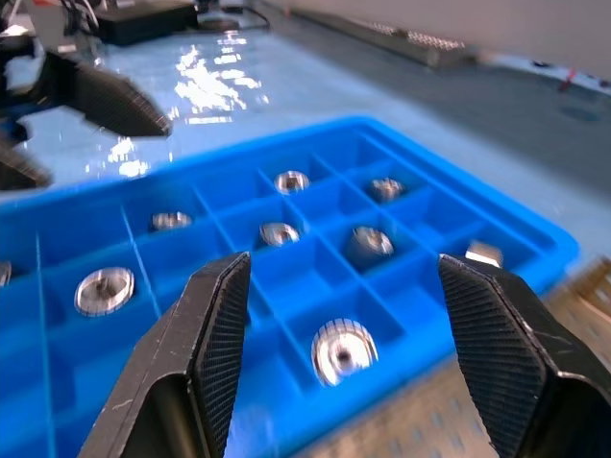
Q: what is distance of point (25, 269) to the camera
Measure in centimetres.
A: about 24 cm
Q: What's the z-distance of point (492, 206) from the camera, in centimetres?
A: about 25 cm
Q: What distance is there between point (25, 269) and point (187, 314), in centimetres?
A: about 24 cm
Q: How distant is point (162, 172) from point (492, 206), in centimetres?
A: about 23 cm
